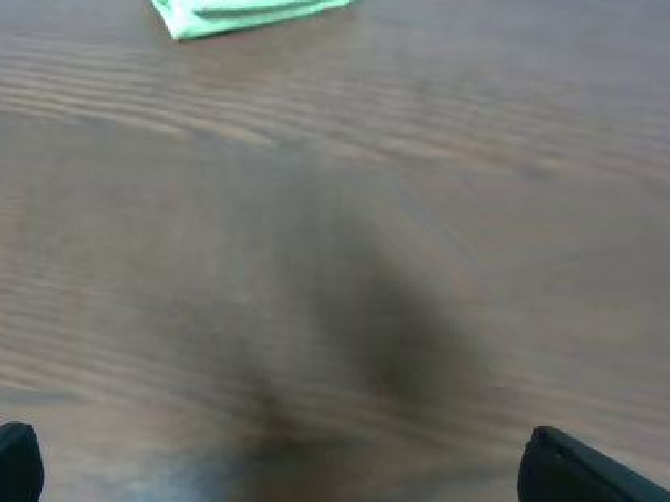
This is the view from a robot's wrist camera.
How far off is the spot at x=385, y=396 from whoever took this picture, in cm? Tell me briefly.
26.7 cm.
Find the depth of the spot at x=317, y=449. I need it in cm. Tell me briefly.
Looks like 24.9 cm.
Which is farther away in this picture, the spot at x=401, y=126 or the spot at x=438, y=349? Answer in a sentence.
My answer is the spot at x=401, y=126.
Tell me the distance from the viewpoint to the spot at x=494, y=473. I need it in cm. Tell me briefly.
About 25.4 cm from the camera.
Find the real distance, not the image one, between the spot at x=385, y=396 and the spot at x=317, y=449. I need it in cm. Tell me briefly.
About 4.4 cm apart.
Tell me how far into the scene the spot at x=606, y=171 sits, measured from the camera. I need it in cm. Tell me briefly.
Around 36.6 cm.
Let me know the depth of the spot at x=180, y=70. I need it in cm. Answer in a sentence.
The camera is 37.4 cm from the spot at x=180, y=70.
